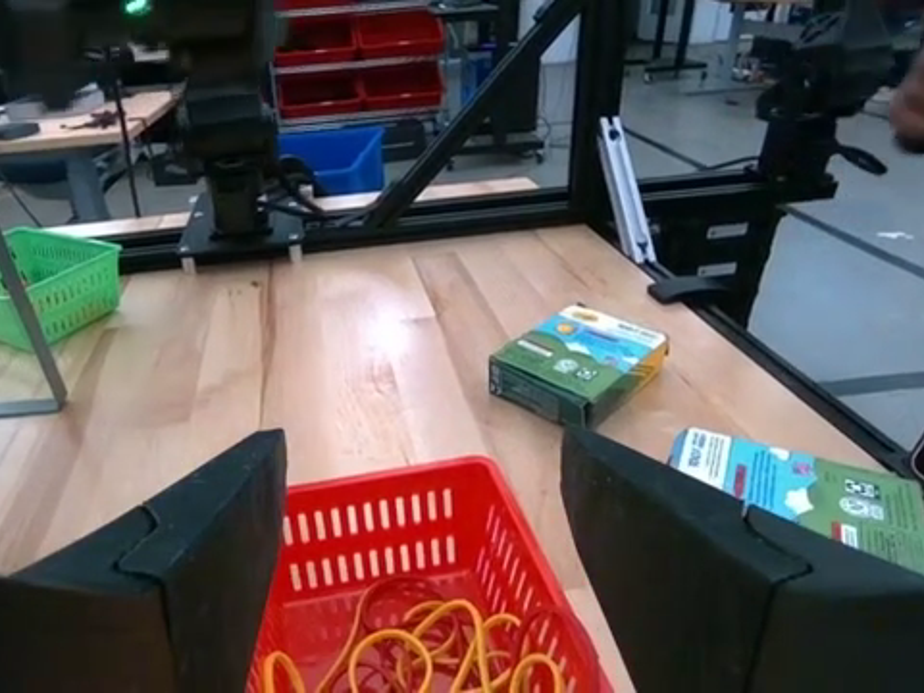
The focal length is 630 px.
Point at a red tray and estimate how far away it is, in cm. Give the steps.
Pixel: (397, 35)
Endpoints: (356, 37), (441, 31)
Size in pixels = √((441 - 356)² + (37 - 31)²) = 85 px
True size ≈ 51.2 cm
Distance = focal length × true size / size in pixels = 630 × 51.2 / 85 = 379.5 cm
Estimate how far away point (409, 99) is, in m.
3.838
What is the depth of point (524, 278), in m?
0.559
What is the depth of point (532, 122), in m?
3.585
